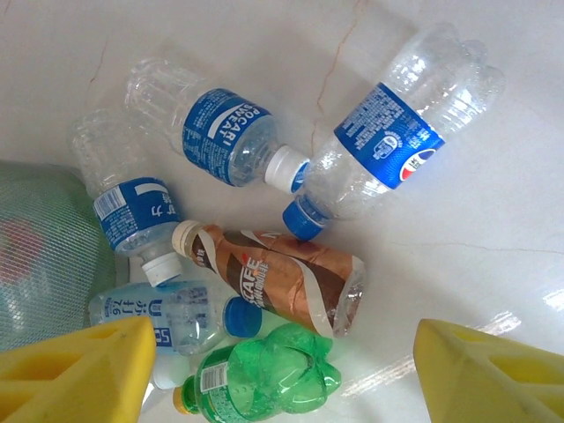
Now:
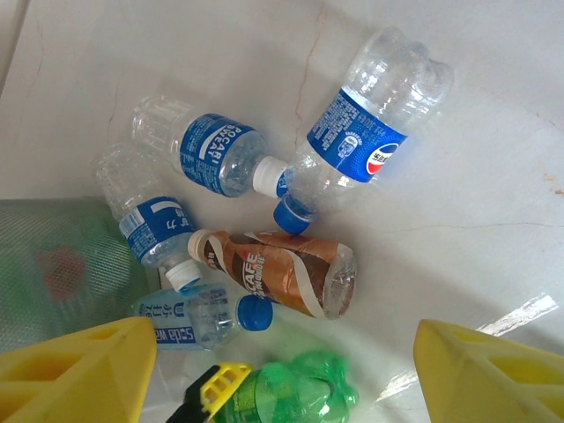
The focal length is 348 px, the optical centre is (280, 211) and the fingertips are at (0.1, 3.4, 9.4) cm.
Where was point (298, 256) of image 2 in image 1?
[308, 268]
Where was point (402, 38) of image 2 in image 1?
[456, 37]
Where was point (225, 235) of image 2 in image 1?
[218, 231]
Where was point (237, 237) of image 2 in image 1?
[232, 235]
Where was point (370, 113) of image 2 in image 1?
[416, 113]
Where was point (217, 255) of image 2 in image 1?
[208, 253]
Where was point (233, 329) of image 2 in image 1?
[218, 333]
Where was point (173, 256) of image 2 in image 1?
[153, 246]
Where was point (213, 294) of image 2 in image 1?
[196, 293]
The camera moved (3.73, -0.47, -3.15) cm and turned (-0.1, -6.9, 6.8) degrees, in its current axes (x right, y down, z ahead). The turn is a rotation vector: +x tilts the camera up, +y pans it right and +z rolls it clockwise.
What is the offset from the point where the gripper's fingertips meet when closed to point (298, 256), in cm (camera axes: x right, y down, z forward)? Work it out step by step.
Match in image 1: (308, 268)
Lens distortion: small
Without the rotation = (308, 268) rotated by (0.1, 6.9, -6.8) degrees = (357, 262)
Parallax in x = 357 - 298 = 59 px
Pixels from centre = 357 - 280 = 77 px
Depth = (focal length × move right - pixels from centre × move ahead) / parallax = (348 × 3.73 - 77 × (-3.15)) / 59 = (1298.04 - (-242.55)) / 59 = 1540.59 / 59 = 26.1 cm
Right of the camera = (x - centre x) × depth / focal length = (298 - 280) × 26.1 / 348 = 1.4 cm
Down from the camera = (y - centre y) × depth / focal length = (256 - 211) × 26.1 / 348 = 3.4 cm
Offset = (right, down, depth) - fingertips = (1.4, 3.4, 26.1) - (0.1, 3.4, 9.4) = (1.3, 0.0, 16.7) cm
Between the fingers? no
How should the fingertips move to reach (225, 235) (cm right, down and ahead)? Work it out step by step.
Match in image 1: (218, 231)
Lens distortion: small
Without the rotation = (218, 231) rotated by (0.1, 6.9, -6.8) degrees = (263, 235)
Parallax in x = 263 - 225 = 38 px
Pixels from centre = 263 - 280 = -17 px
Depth = (focal length × move right - pixels from centre × move ahead) / parallax = (348 × 3.73 - (-17) × (-3.15)) / 38 = (1298.04 - 53.55) / 38 = 1244.49 / 38 = 32.7 cm
Right of the camera = (x - centre x) × depth / focal length = (225 - 280) × 32.7 / 348 = -5.2 cm
Down from the camera = (y - centre y) × depth / focal length = (235 - 211) × 32.7 / 348 = 2.3 cm
Offset = (right, down, depth) - fingertips = (-5.2, 2.3, 32.7) - (0.1, 3.4, 9.4) = (-5.3, -1.1, 23.3) cm
Between the fingers? no
